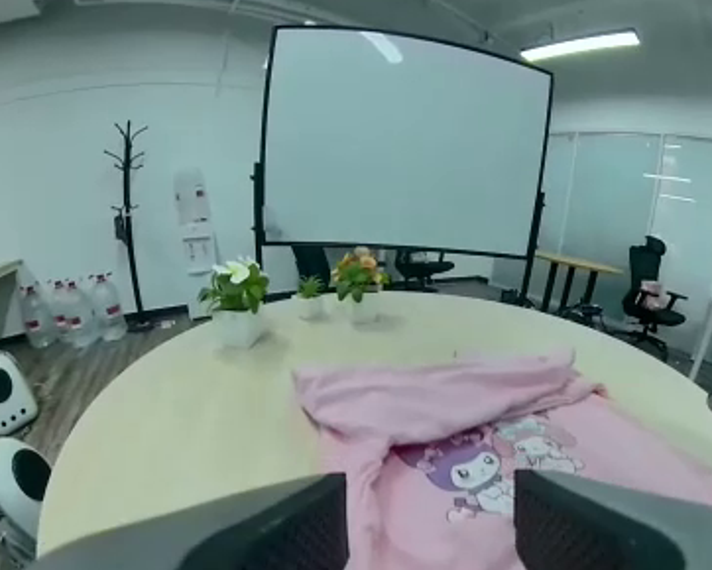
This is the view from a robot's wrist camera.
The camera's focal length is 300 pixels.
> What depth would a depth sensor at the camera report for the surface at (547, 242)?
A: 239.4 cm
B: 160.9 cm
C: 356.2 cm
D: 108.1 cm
C
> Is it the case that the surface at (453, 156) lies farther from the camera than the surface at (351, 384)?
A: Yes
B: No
A
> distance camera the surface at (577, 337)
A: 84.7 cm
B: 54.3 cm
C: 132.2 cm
B
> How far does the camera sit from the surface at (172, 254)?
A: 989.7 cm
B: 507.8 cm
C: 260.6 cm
C
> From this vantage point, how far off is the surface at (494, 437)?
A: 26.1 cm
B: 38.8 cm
A
